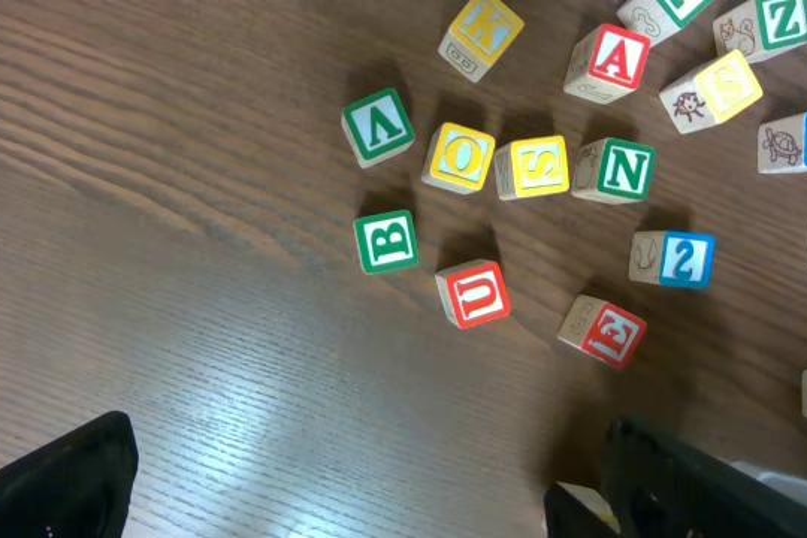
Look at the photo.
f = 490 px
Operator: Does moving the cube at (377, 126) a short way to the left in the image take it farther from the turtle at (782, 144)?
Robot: Yes
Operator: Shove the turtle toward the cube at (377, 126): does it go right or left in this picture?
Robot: Left
